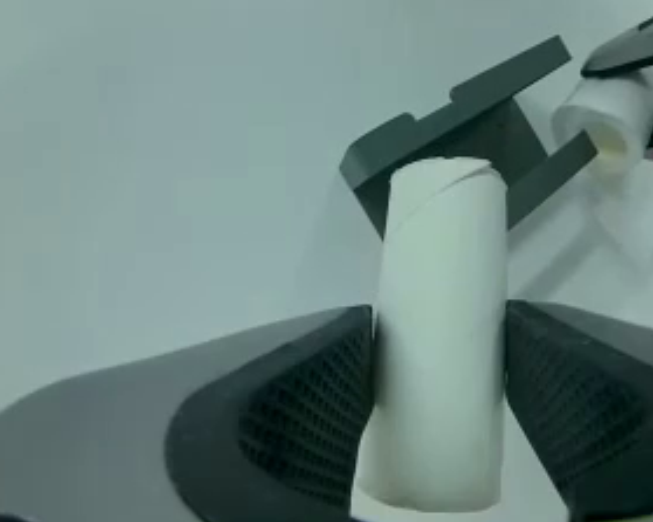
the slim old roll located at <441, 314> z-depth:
3.9 in.
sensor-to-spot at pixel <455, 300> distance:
3.8 in.
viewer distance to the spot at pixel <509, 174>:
10.3 in.
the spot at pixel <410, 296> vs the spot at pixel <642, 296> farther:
The spot at pixel <642, 296>.
